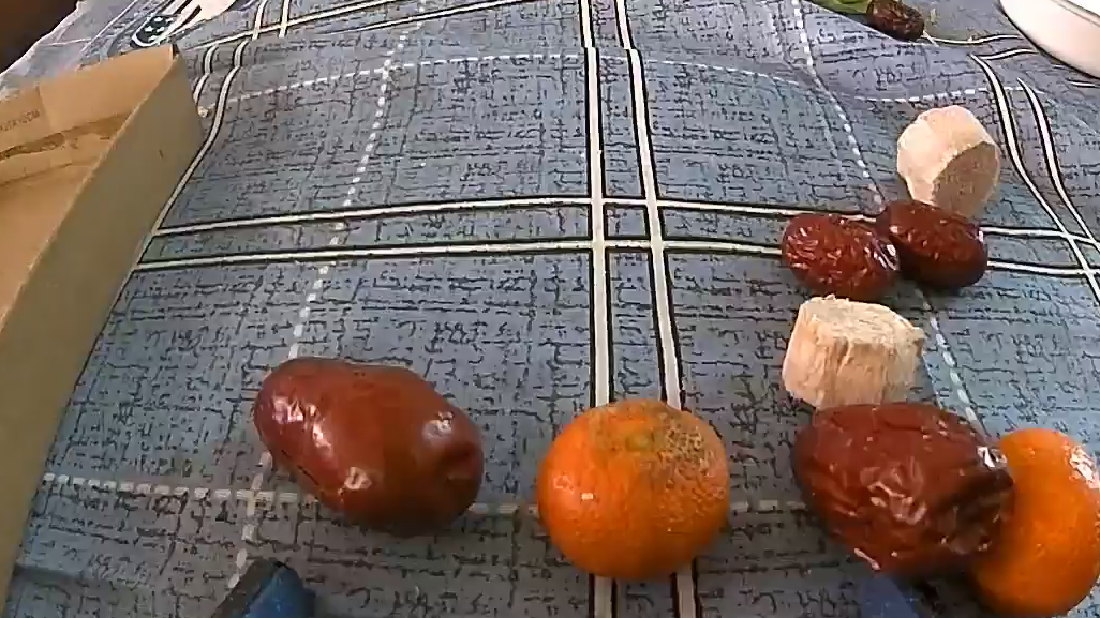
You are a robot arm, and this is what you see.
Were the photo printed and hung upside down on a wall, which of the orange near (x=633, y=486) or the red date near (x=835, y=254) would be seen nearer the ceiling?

the orange

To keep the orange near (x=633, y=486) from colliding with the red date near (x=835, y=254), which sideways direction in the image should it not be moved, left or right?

right

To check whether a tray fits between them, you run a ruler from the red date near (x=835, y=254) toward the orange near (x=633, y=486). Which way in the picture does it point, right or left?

left

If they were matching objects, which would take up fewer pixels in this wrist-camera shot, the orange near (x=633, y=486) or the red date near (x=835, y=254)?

the red date

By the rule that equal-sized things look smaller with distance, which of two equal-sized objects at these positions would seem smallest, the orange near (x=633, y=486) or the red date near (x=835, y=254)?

the red date

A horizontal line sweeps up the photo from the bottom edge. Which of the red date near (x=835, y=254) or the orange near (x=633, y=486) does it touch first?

the orange

